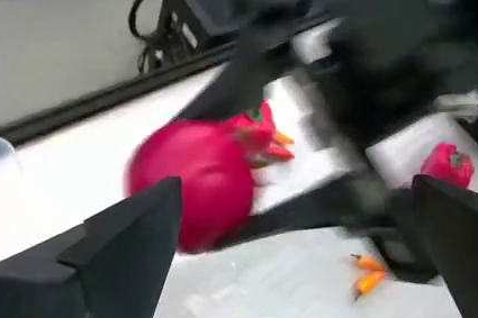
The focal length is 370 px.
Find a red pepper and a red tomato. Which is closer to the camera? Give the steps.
Red pepper: at (447, 165), depth ≈ 52.8 cm
Red tomato: at (192, 151), depth ≈ 16.5 cm
Comparison: 16.5 < 52.8
Answer: red tomato
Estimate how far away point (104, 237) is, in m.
0.067
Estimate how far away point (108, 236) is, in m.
0.068
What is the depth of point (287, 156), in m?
0.493
